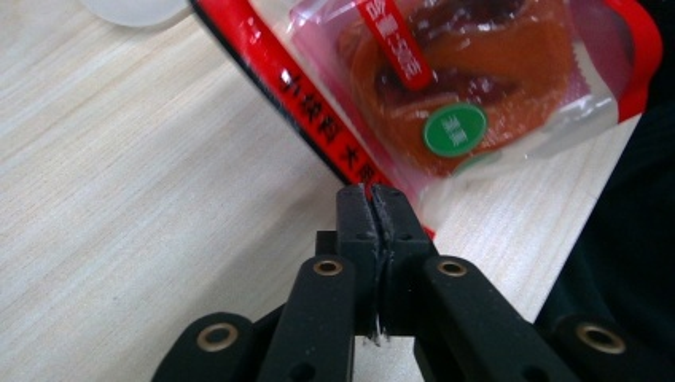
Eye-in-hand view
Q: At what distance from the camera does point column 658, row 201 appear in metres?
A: 0.225
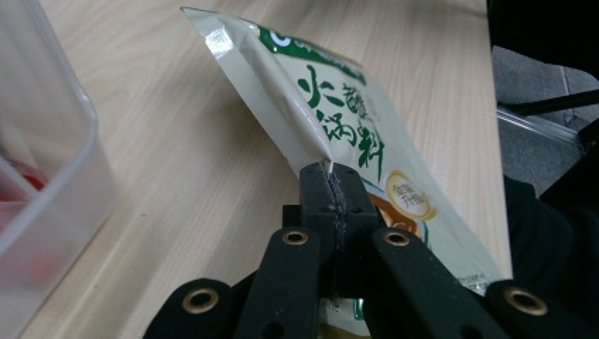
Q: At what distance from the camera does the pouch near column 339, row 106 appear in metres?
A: 0.146
